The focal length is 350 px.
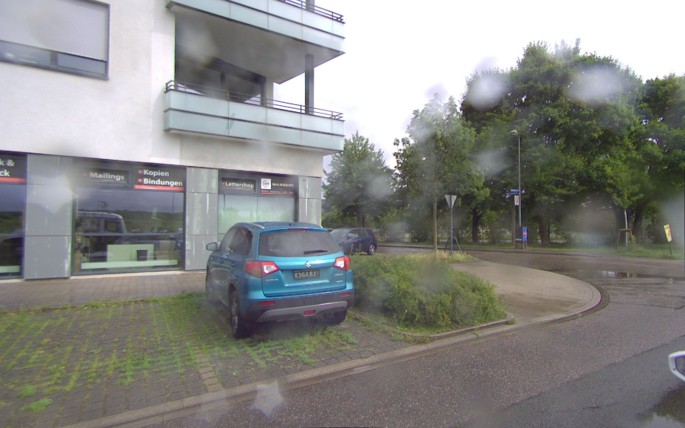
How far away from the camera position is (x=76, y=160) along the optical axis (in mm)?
9455

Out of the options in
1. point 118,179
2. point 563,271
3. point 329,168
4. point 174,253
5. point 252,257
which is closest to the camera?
point 252,257

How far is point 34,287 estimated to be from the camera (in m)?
8.71

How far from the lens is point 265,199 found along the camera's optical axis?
12.4m

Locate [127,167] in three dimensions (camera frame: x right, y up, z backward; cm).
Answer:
(-625, 135, -1010)

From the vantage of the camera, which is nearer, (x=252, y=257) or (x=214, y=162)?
(x=252, y=257)

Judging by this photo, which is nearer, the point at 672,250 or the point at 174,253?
the point at 174,253

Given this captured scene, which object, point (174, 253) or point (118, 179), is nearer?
point (118, 179)

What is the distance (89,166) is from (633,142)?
121 ft

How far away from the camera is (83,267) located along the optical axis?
9480 millimetres

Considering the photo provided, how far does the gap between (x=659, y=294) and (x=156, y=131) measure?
44.1 ft

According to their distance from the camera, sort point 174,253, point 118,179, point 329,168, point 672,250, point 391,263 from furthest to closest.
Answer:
1. point 329,168
2. point 672,250
3. point 174,253
4. point 118,179
5. point 391,263

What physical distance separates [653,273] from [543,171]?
14.4 m

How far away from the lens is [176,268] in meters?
10.5

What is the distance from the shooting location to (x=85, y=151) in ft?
30.8

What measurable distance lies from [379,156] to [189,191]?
24.8 metres

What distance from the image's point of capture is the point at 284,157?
12247 mm

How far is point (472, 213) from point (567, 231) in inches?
507

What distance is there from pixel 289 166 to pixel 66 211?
6.34 meters

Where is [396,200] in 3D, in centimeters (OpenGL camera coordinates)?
(471, 146, -3231)

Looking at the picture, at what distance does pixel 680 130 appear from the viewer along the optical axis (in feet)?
82.0

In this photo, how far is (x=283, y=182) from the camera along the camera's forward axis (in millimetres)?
12460

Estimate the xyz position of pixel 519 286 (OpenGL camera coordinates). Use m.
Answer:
(4.40, -1.69, -8.85)
